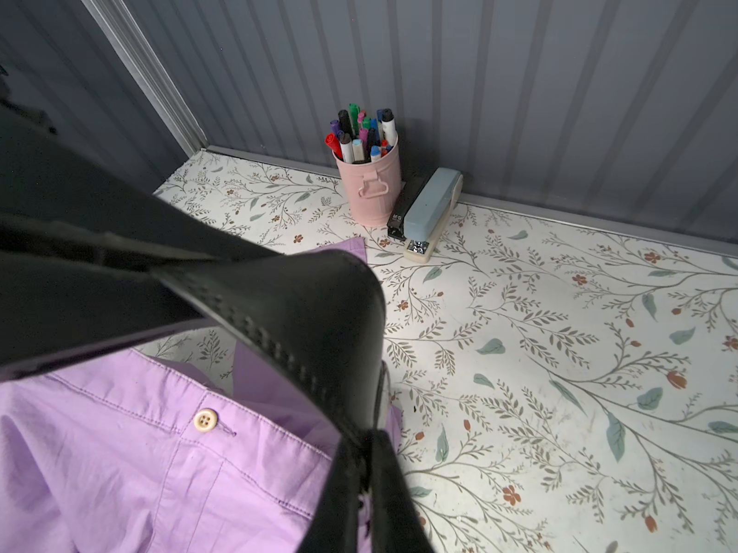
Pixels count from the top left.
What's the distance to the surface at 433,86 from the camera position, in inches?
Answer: 16.4in
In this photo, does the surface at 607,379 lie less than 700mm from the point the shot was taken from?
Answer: Yes
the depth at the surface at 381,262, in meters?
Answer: 0.456m
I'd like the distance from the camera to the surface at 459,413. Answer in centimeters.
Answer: 33.3cm
